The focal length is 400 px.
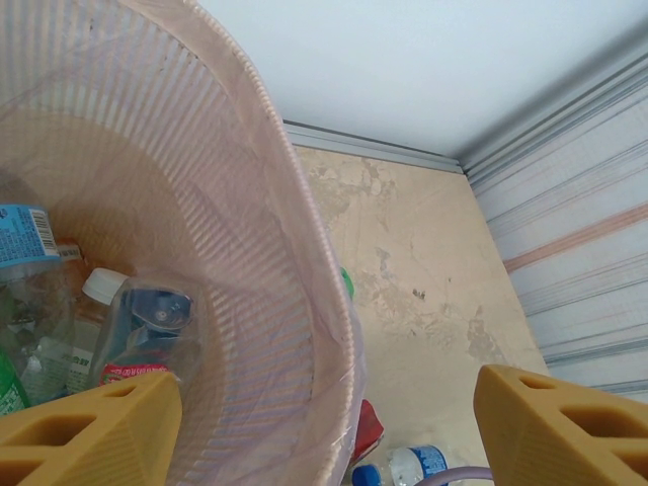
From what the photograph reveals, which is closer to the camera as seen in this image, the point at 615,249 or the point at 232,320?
the point at 232,320

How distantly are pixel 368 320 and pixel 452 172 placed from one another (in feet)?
1.652

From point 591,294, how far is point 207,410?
84.6 cm

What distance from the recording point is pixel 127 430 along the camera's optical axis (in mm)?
72

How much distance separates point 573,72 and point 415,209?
45.2 centimetres

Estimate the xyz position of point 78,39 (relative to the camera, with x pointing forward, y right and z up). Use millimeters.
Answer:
(192, -119, 99)

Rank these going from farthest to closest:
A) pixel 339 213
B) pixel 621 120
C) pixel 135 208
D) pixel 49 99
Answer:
pixel 621 120 → pixel 339 213 → pixel 135 208 → pixel 49 99

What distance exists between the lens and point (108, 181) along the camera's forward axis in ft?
0.935

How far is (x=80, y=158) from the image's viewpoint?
0.875 ft

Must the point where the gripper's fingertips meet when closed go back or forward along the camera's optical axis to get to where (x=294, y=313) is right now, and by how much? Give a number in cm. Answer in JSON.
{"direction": "forward", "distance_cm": 8.6}

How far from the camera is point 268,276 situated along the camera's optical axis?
196 millimetres

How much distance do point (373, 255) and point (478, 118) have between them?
0.495m

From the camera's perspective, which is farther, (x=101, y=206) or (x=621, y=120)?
(x=621, y=120)

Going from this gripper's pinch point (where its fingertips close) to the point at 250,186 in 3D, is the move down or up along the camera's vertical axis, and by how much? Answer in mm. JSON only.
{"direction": "up", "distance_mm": 61}

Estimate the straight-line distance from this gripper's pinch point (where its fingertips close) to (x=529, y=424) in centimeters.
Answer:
4.4

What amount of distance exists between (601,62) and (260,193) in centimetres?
89.5

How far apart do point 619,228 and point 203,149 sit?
2.781 ft

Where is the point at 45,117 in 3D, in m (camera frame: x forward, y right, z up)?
(0.231, -0.163, 0.073)

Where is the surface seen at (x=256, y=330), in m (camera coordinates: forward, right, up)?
(0.204, -0.033, -0.047)

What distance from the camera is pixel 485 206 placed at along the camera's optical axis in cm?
97.8

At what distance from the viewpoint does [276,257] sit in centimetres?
19.0

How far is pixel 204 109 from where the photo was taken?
0.213 meters

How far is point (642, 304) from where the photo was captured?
0.736 metres

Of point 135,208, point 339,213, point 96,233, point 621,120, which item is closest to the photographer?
point 135,208

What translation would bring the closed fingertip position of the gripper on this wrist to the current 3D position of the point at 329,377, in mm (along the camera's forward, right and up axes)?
(58, 3, -18)

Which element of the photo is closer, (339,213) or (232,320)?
(232,320)

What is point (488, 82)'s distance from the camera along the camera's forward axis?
0.789 metres
